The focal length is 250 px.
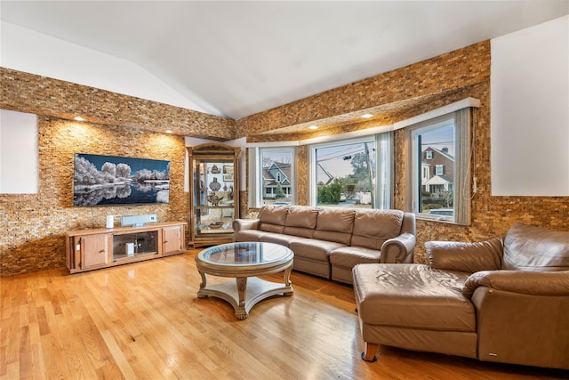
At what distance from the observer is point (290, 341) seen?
1.91 m

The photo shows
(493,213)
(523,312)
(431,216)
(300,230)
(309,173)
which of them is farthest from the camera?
(309,173)

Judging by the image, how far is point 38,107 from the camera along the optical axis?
10.9 feet

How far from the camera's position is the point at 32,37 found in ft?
11.1

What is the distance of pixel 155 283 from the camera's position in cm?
314

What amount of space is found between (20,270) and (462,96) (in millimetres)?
6139

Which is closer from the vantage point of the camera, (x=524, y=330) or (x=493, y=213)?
(x=524, y=330)

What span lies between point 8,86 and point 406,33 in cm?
479

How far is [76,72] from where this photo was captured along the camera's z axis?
3688 mm

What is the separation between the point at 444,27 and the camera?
2.46 m

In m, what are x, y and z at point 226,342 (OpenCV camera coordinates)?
(-0.45, 1.17, 1.91)

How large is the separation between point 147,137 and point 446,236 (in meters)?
5.06

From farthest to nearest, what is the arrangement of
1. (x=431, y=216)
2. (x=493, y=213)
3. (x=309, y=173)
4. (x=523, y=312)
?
(x=309, y=173) → (x=431, y=216) → (x=493, y=213) → (x=523, y=312)

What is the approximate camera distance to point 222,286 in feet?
9.00

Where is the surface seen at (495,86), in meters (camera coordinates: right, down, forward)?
(2.10, -1.03, 2.47)

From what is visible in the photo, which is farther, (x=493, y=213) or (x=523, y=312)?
(x=493, y=213)

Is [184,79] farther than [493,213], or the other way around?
[184,79]

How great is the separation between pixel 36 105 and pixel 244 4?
10.1 ft

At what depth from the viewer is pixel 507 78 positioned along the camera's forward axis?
241 centimetres

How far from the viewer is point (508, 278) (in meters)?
1.49

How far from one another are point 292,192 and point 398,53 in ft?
9.70

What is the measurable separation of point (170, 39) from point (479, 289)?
4437 mm

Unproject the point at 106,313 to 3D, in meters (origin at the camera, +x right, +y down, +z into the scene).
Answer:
(-1.69, 1.17, 2.36)
